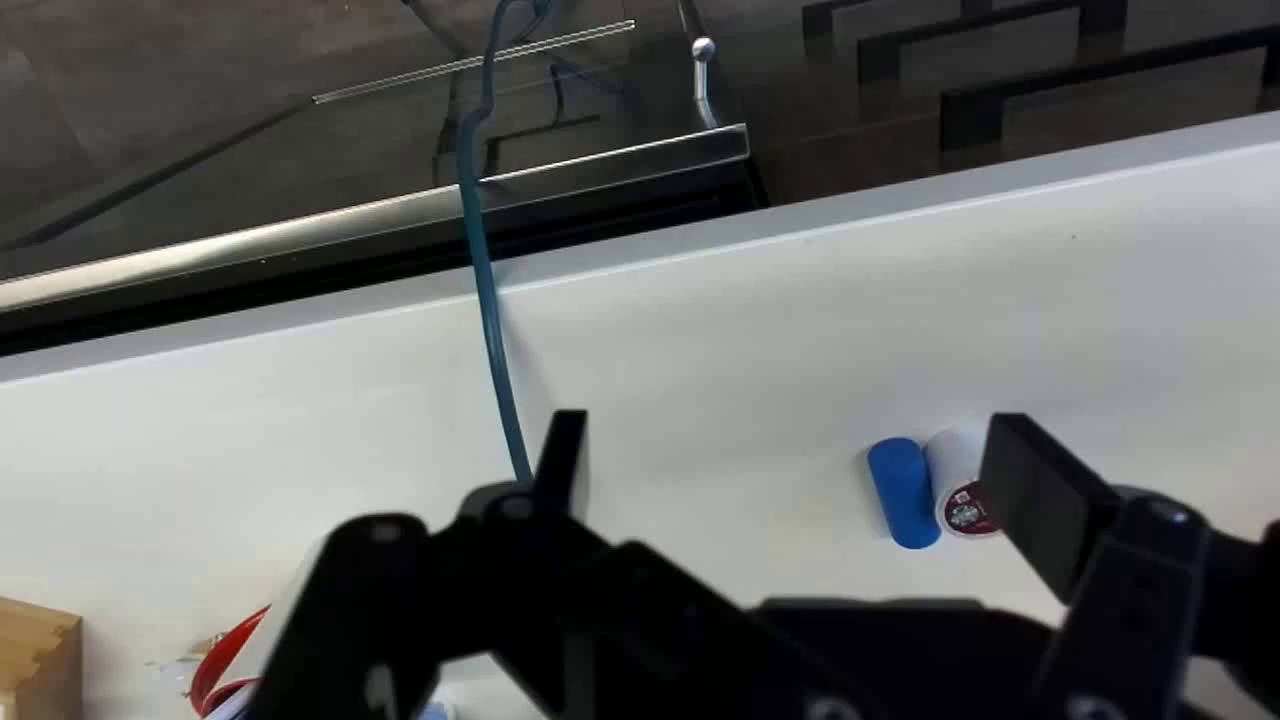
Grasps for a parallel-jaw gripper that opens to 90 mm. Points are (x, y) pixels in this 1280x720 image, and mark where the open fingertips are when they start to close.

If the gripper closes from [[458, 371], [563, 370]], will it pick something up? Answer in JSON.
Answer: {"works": true}

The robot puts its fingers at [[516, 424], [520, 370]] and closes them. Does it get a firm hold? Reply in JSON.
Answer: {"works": false, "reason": "too_narrow"}

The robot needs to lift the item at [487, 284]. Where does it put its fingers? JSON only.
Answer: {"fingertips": [[484, 373], [538, 368]]}

